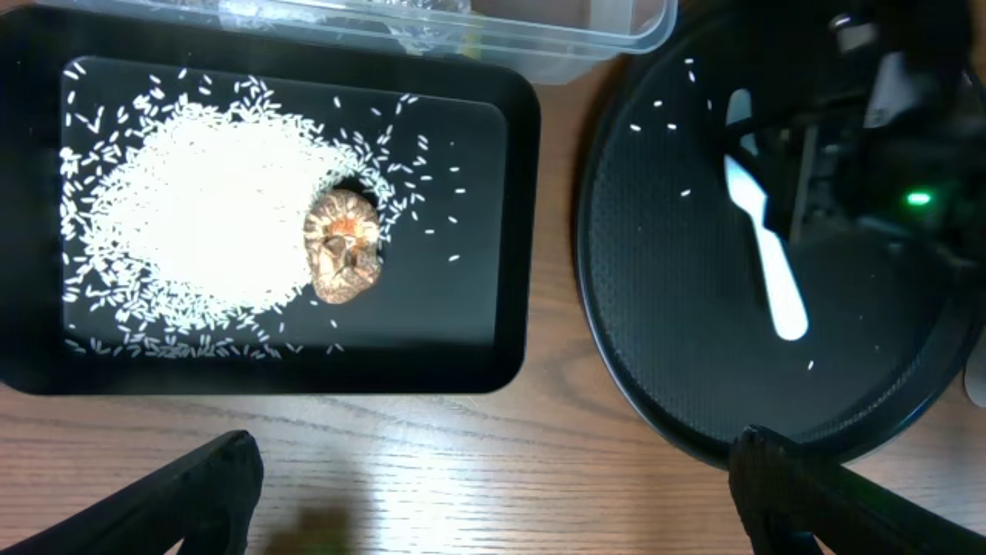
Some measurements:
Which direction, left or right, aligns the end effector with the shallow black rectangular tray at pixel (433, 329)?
left
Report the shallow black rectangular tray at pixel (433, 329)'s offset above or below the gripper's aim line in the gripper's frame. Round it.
down 10 cm
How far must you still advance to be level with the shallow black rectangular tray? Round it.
about 20 cm
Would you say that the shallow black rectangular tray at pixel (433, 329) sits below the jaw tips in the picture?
no
